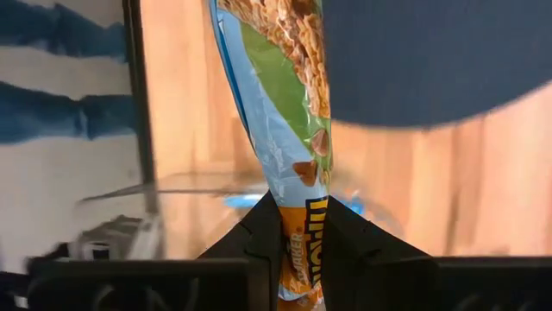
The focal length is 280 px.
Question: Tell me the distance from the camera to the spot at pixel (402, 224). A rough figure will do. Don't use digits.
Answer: Two hundred seventy-four millimetres.

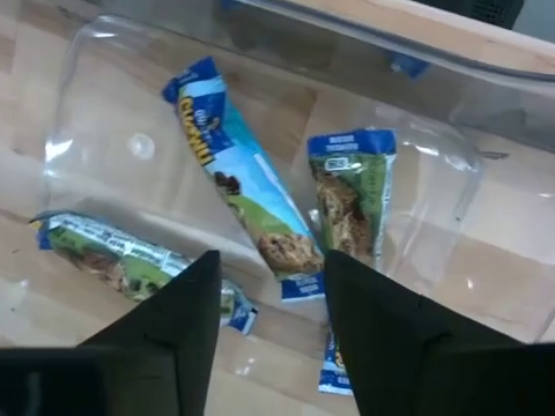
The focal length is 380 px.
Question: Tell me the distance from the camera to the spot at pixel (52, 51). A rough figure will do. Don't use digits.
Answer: One hundred ninety-nine millimetres.

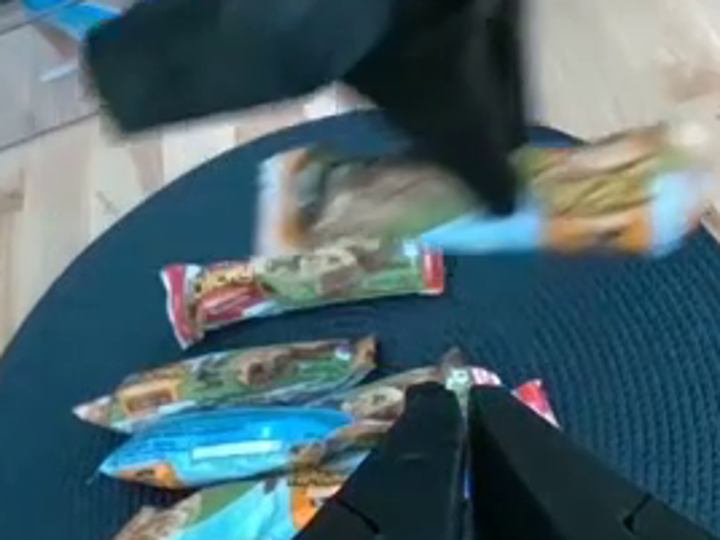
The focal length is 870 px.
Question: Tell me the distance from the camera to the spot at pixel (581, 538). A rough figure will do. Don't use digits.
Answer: Sixty-seven millimetres.

